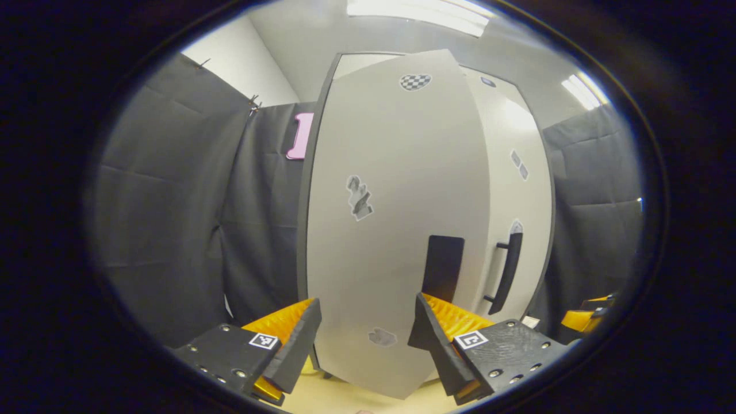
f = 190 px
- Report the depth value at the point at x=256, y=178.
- 33.7 in
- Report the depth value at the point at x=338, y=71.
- 13.4 in
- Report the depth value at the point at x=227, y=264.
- 28.4 in
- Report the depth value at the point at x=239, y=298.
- 27.9 in
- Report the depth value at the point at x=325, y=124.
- 12.6 in
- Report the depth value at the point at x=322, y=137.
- 12.6 in
